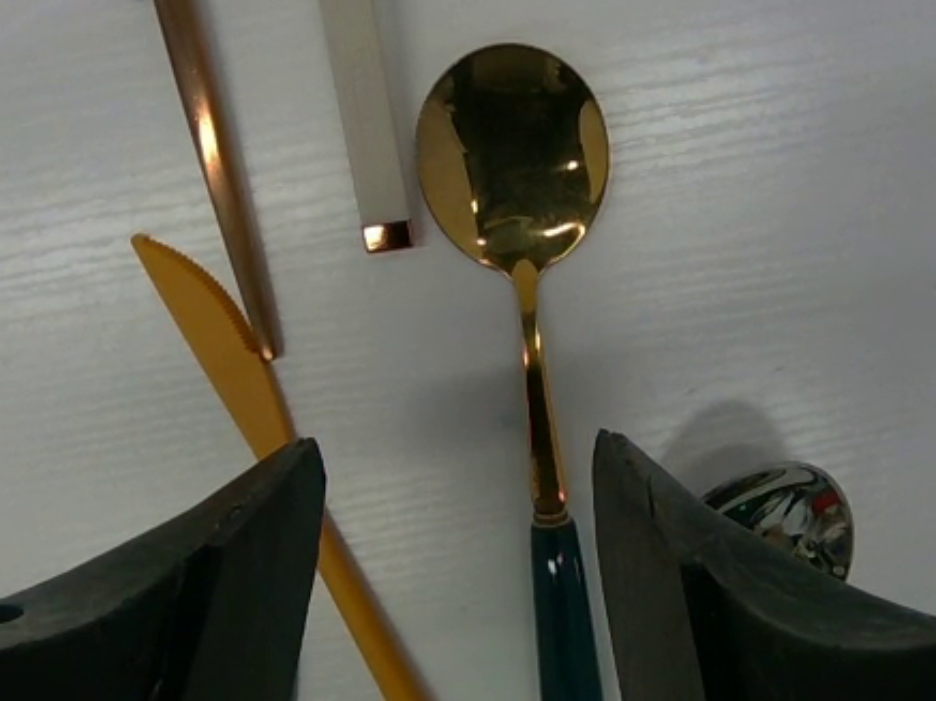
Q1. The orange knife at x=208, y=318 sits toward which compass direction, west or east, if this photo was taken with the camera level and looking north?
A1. west

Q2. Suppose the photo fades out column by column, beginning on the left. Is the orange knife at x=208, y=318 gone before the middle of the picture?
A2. yes

